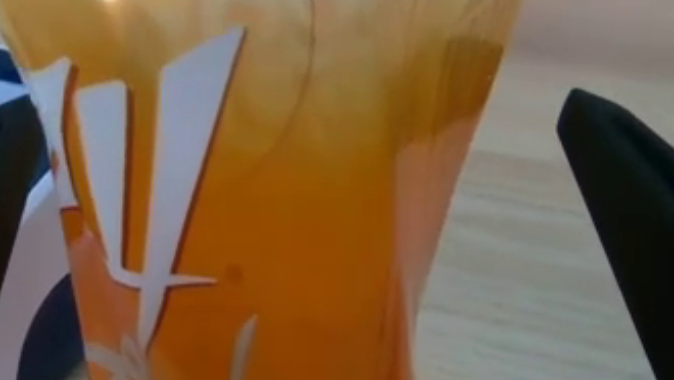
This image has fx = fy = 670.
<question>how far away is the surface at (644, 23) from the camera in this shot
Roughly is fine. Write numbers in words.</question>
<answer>Thirty-seven centimetres.</answer>
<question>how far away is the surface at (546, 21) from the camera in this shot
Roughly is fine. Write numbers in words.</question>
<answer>Thirty-seven centimetres.</answer>
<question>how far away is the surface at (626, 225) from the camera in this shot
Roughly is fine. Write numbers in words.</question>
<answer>Eleven centimetres.</answer>
